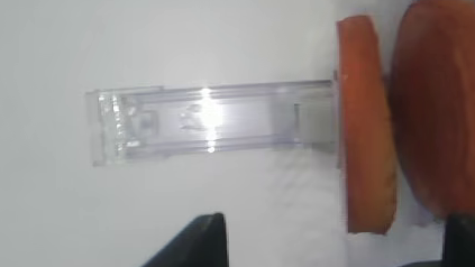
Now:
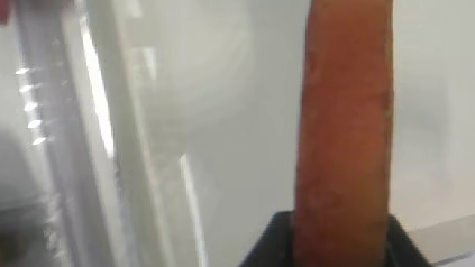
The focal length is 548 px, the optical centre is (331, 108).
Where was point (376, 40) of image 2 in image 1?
moved
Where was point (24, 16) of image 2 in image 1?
out of view
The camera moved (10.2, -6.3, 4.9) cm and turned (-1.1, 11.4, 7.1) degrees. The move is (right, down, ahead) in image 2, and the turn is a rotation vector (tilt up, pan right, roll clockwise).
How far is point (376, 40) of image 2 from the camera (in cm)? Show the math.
In image 1: it moved, so can't triangulate
Depth by eye ≈ 9.3 cm
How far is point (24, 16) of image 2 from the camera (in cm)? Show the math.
In image 1: out of view, so can't triangulate
Depth by eye ≈ 23.3 cm
